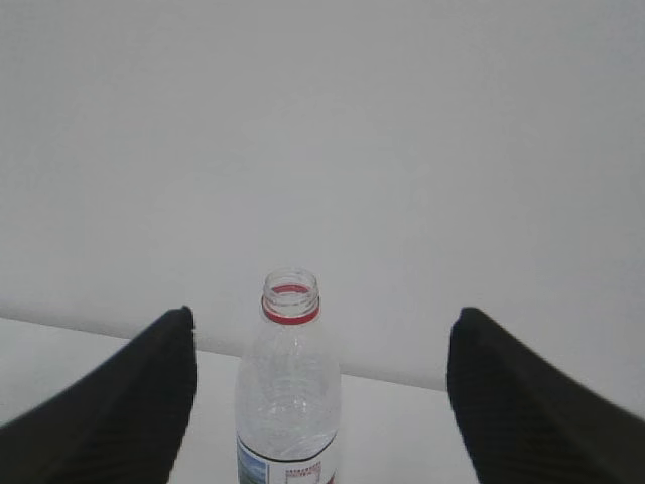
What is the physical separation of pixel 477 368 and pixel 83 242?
0.481 metres

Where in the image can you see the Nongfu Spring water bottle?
(289, 404)

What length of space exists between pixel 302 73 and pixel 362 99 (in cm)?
4.8

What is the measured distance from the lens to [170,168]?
1.423ft

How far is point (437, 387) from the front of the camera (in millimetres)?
495

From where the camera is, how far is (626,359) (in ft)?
1.441

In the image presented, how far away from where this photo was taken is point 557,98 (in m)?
0.344

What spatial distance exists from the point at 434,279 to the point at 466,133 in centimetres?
13.9

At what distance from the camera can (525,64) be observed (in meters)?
0.338

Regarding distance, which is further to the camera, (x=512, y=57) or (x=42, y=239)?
(x=42, y=239)

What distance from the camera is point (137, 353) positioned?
0.091 meters

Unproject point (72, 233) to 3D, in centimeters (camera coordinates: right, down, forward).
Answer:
(-25.0, 1.0, 49.4)

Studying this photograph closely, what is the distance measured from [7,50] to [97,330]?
29.7cm

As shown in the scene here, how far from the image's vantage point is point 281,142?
1.316 ft

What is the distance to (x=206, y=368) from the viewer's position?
1.603 ft

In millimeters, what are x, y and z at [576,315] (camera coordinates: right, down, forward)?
(216, 78, 426)

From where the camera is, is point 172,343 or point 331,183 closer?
point 172,343
